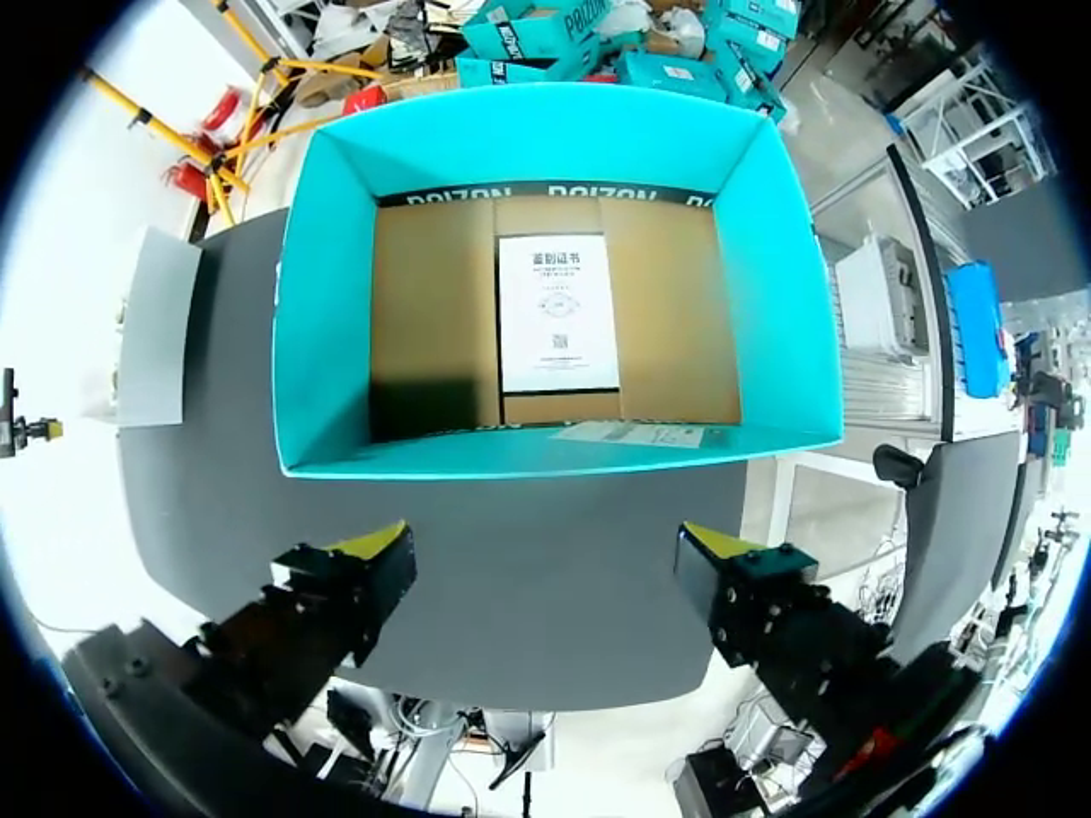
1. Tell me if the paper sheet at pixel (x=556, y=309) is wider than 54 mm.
Yes.
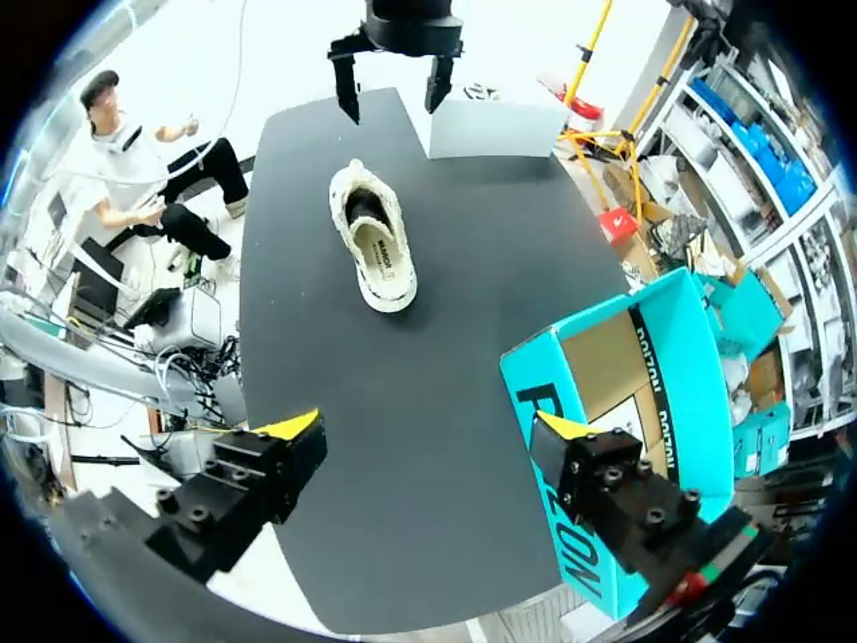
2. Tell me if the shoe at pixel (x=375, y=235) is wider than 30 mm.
Yes.
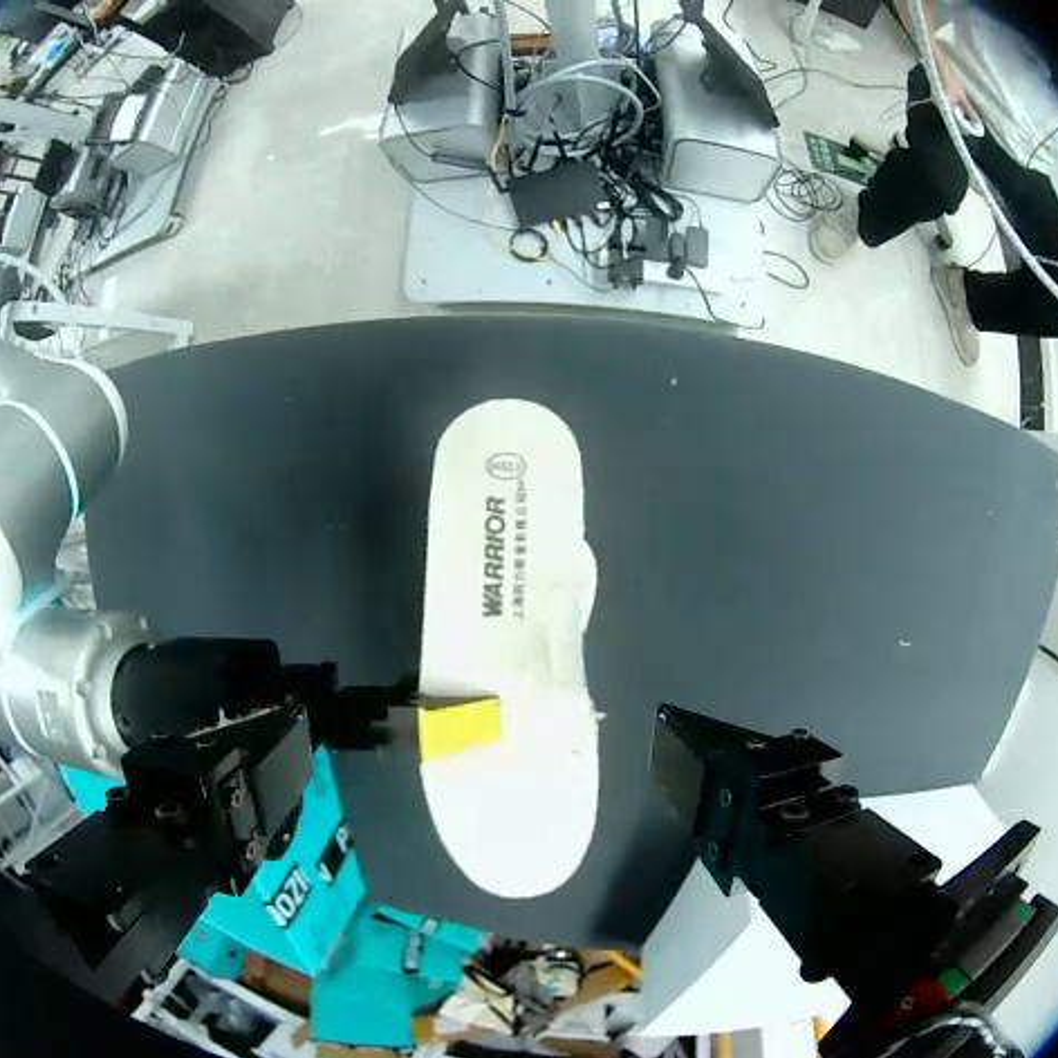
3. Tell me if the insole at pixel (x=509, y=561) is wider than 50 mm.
Yes.
